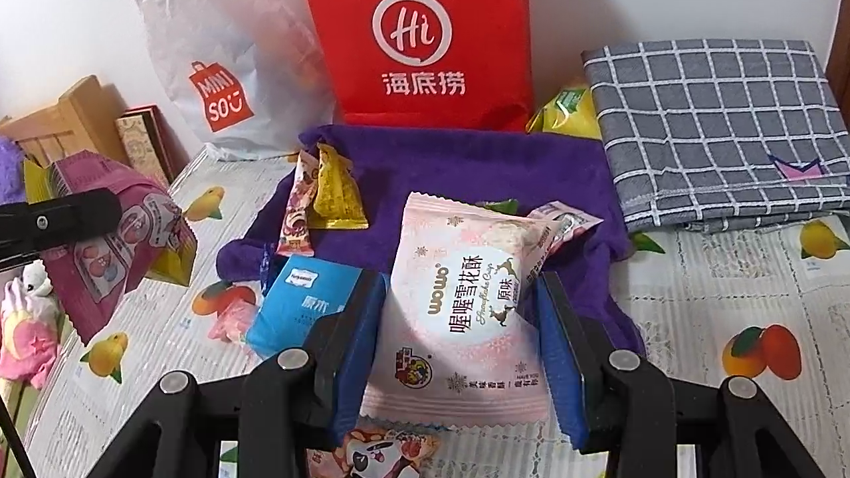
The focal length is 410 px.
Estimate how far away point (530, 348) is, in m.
0.101
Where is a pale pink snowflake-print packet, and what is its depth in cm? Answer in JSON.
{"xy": [456, 357], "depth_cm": 9.9}
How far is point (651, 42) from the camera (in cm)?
42.9
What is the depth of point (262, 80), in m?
0.433
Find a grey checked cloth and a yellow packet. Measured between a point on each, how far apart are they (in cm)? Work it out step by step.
Grey checked cloth: at (718, 135), depth: about 37.9 cm
Yellow packet: at (337, 201), depth: about 39.4 cm
Difference in the image plane: about 40.7 cm
Depth difference = 39.4 - 37.9 = 1.5 cm
Total distance = sqrt(difference in the image plane^2 + depth difference^2) = sqrt(40.7^2 + 1.5^2) = 40.7 cm
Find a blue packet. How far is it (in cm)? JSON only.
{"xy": [312, 288], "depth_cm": 28.0}
